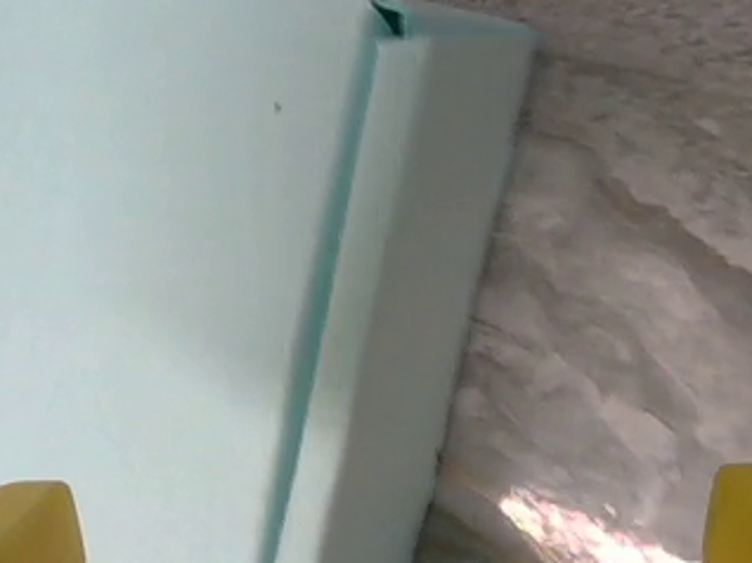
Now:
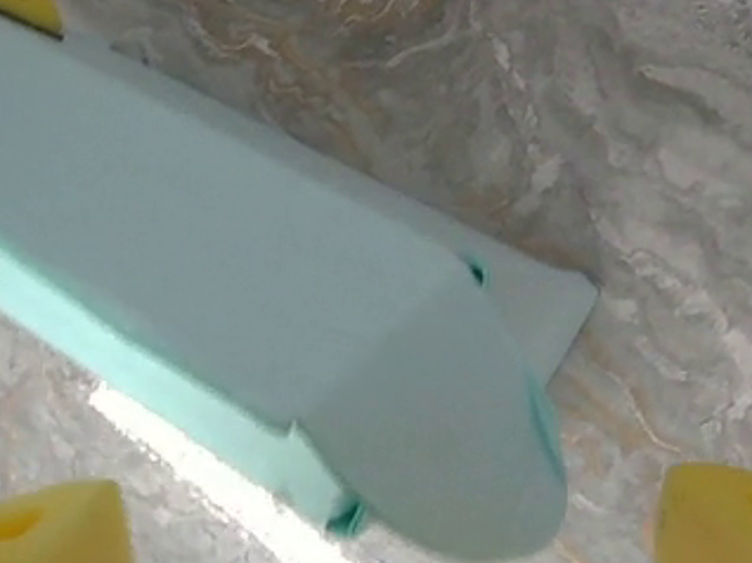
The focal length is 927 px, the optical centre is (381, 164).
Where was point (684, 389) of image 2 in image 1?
[571, 491]
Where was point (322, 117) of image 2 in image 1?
hidden
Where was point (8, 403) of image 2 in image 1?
out of view
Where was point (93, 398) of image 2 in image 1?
out of view
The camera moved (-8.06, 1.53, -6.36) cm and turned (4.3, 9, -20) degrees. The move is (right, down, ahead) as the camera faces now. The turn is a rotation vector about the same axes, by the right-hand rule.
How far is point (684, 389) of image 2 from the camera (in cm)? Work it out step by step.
Match in image 1: (571, 491)
Lens distortion: small
Corrected for the turn = (571, 491) rotated by (-4.3, -9, 20) degrees = (292, 588)
Shift in x = 292 − 684 = -392 px
Pixels from centre = 292 − 381 = -89 px
Depth = (focal length × move right − pixels from centre × move ahead) ÷ shift = (927 × (-8.06) − (-89) × (-6.36)) ÷ (-392) = (-7471.62 − 566.04) ÷ (-392) = -8037.66 ÷ (-392) = 20.5 cm
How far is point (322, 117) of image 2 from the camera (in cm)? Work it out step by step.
Match in image 1: hidden, so can't triangulate
Depth by eye ≈ 24.3 cm
